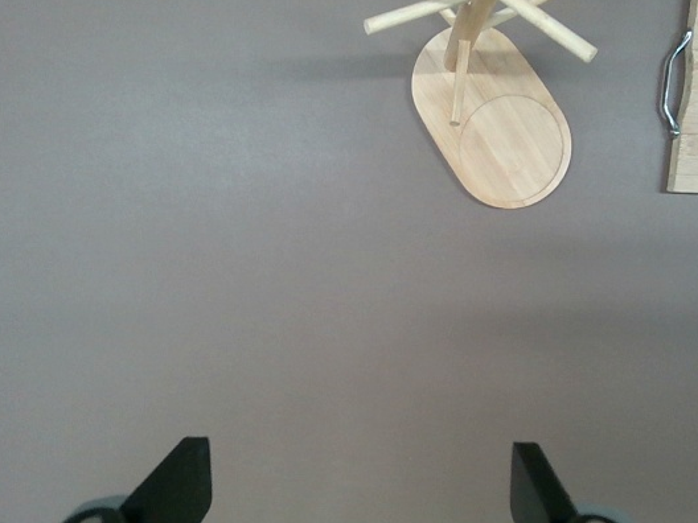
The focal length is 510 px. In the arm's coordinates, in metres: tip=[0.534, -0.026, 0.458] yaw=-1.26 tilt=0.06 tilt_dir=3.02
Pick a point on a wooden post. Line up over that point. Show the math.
Wooden post: pixel (476, 13)
Going straight down, the gripper lands at: (395, 273)
Gap right in the image ≈ 0.069 m
Gap up in the image ≈ 0.221 m
Image right, in the arm's axes = (cos(yaw), sin(yaw)) = (cos(-1.26), sin(-1.26)) = (0.306, -0.952)
Image up, in the arm's axes = (-sin(yaw), cos(yaw)) = (0.952, 0.306)
Move = gap right × image right + gap up × image up = 0.069 × (0.306, -0.952) + 0.221 × (0.952, 0.306) = (0.232, 0.002) m
Goal = tip + move = (0.534, -0.026) + (0.232, 0.002) = (0.766, -0.024) m
Distance to move = √(0.232² + 0.002²) = 0.232 m
Lined up already (within 0.02 m)? 0.232 ≥ 0.02, so no
